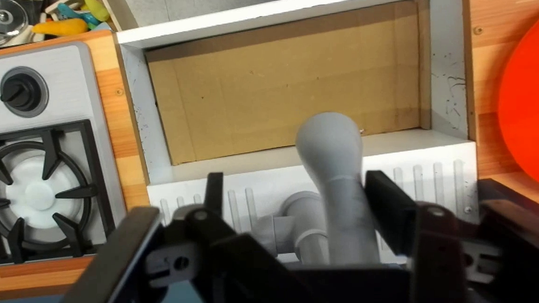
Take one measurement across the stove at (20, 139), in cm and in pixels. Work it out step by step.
Physical size ≈ 21.1 cm
Opposite edges: (11, 54), (34, 260)
Apparent size = √((34 − 11)² + (260 − 54)²) = 207 px
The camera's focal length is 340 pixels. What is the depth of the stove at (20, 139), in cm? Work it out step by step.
Depth = focal length × physical size ÷ apparent size = 340 × 21.1 ÷ 207 = 34.7 cm
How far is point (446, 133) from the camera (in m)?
0.37
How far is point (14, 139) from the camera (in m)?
0.35
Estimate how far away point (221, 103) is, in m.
0.43
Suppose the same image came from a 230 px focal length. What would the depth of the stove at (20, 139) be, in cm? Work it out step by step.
Depth = focal length × physical size ÷ apparent size = 230 × 21.1 ÷ 207 = 23.4 cm
